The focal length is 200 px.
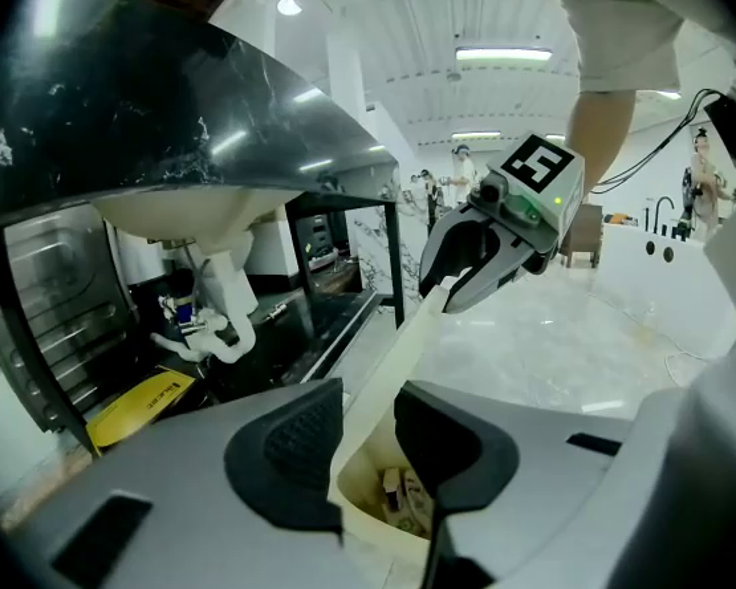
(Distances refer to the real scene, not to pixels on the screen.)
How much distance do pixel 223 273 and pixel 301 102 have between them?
0.356 m

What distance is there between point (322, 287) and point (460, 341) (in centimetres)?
84.4

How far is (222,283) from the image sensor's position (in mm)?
382

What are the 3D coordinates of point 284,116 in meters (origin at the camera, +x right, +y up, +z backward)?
(-0.087, 0.182, -0.155)

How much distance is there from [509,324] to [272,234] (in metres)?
1.501

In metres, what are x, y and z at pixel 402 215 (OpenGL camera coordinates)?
(0.209, 0.480, -1.161)

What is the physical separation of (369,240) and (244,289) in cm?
79.2

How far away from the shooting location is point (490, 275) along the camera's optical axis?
16.0 cm

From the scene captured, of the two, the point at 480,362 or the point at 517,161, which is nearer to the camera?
the point at 517,161

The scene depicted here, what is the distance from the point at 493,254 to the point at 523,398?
795 millimetres

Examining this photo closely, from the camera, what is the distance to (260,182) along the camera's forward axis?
147 millimetres

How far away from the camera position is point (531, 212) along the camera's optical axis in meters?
0.146

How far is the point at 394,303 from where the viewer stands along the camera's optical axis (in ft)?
2.625

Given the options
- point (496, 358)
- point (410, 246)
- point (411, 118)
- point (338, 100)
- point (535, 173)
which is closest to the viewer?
point (535, 173)

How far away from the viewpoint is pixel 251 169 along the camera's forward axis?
0.445ft

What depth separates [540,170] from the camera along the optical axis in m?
0.125

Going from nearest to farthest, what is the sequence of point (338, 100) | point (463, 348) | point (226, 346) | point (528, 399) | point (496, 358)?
point (226, 346)
point (528, 399)
point (496, 358)
point (463, 348)
point (338, 100)

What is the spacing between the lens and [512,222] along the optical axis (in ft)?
0.530

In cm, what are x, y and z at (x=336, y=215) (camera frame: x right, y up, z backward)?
(-31.9, 78.5, -190.8)

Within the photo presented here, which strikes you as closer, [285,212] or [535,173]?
[535,173]

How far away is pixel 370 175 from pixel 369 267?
95.3cm

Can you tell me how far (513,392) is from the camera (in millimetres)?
659

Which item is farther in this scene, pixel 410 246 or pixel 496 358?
pixel 410 246
